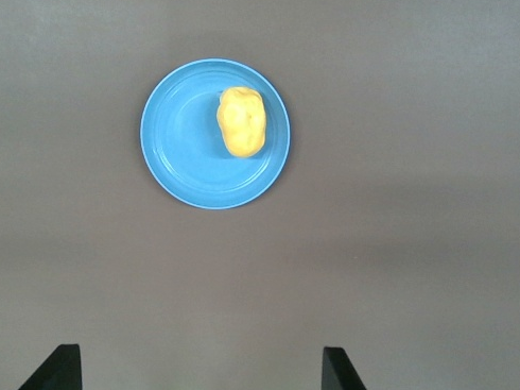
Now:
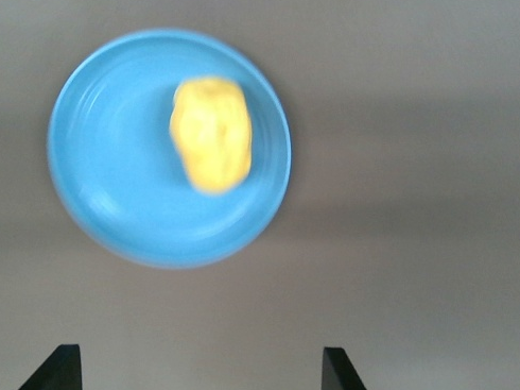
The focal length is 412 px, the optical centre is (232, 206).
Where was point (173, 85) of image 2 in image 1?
[219, 91]
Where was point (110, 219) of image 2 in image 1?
[172, 176]
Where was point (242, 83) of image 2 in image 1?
[261, 93]
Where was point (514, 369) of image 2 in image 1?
[448, 305]
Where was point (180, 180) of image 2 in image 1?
[218, 152]
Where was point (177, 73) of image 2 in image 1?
[222, 85]
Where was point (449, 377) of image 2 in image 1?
[402, 310]
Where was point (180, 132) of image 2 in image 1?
[224, 116]
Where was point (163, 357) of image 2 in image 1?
[197, 283]
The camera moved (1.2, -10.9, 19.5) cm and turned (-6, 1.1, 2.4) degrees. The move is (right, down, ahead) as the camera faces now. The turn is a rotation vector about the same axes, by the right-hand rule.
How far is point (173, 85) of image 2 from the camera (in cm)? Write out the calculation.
Same point in image 1: (219, 91)
Lens distortion: small
With the camera's turn undone = (219, 91) rotated by (6, -1.1, -2.4) degrees = (205, 44)
Parallax in y = 44 - 85 = -41 px
Pixels from centre = 44 - 206 = -162 px
Depth = (focal length × move down - pixels from centre × move ahead) / parallax = (412 × (-10.9) - (-162) × 19.5) / (-41) = (-4490.8 - (-3159)) / (-41) = -1331.8 / (-41) = 32.5 cm
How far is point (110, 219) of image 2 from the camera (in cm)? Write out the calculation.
Same point in image 1: (172, 176)
Lens distortion: small
With the camera's turn undone = (172, 176) rotated by (6, -1.1, -2.4) degrees = (161, 135)
Parallax in y = 135 - 219 = -84 px
Pixels from centre = 135 - 206 = -71 px
Depth = (focal length × move down - pixels from centre × move ahead) / parallax = (412 × (-10.9) - (-71) × 19.5) / (-84) = (-4490.8 - (-1384.5)) / (-84) = -3106.3 / (-84) = 37.0 cm
